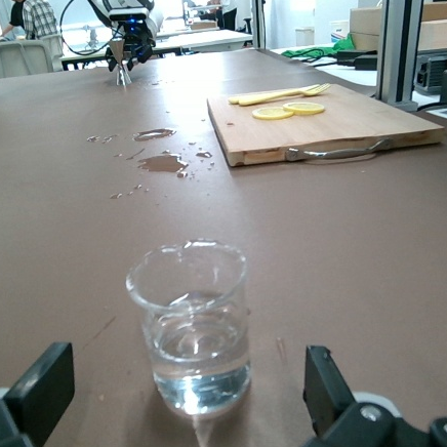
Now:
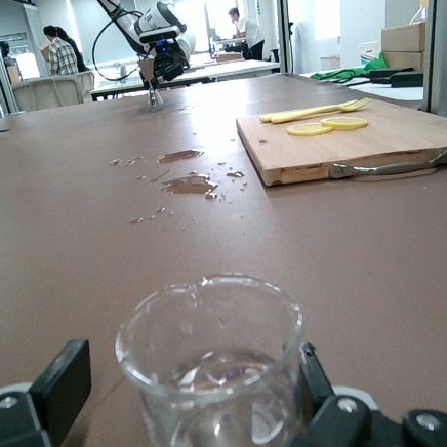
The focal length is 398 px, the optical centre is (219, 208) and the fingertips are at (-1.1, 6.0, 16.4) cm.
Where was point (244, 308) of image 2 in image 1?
[214, 263]
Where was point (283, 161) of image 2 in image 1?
[246, 144]
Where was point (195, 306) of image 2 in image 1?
[180, 261]
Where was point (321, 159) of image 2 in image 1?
[278, 143]
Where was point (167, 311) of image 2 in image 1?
[161, 264]
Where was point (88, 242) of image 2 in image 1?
[73, 215]
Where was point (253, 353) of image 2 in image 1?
[217, 293]
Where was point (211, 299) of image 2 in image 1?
[191, 257]
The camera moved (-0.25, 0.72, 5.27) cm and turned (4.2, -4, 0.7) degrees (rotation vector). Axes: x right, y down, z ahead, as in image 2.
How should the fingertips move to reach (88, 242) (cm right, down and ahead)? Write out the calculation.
Same point in image 1: (73, 215)
Lens distortion: small
With the camera's turn undone = (73, 215) rotated by (-4.2, 4, -0.7) degrees = (104, 245)
Parallax in x = 104 − 88 = 16 px
Pixels from centre = 104 − 219 = -115 px
Depth = (focal length × move right − pixels from centre × move ahead) / parallax = (398 × (-0.25) − (-115) × 5.27) / 16 = (-99.5 − (-606.05)) / 16 = 506.55 / 16 = 31.7 cm
Right of the camera = (x − centre x) × depth / focal length = (88 − 219) × 31.7 / 398 = -10.4 cm
Down from the camera = (y − centre y) × depth / focal length = (242 − 208) × 31.7 / 398 = 2.7 cm
From the fingertips = (right, down, depth) − fingertips = (-10.4, 2.7, 31.7) − (-1.1, 6.0, 16.4) = (-9.3, -3.3, 15.3) cm
Would the fingertips close on that exact spot? no
